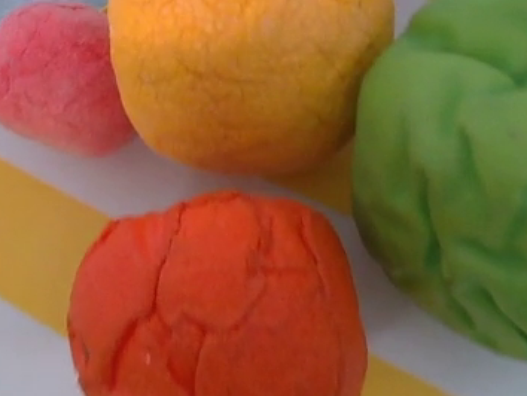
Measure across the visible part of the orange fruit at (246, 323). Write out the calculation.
Actual size ≈ 5.2 cm
Edge pixels: (77, 366), (357, 296)
Apparent size = √((357 - 77)² + (366 - 296)²) = 289 px
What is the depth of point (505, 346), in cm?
10.6
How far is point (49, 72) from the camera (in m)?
0.133
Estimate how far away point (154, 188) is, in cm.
16.3
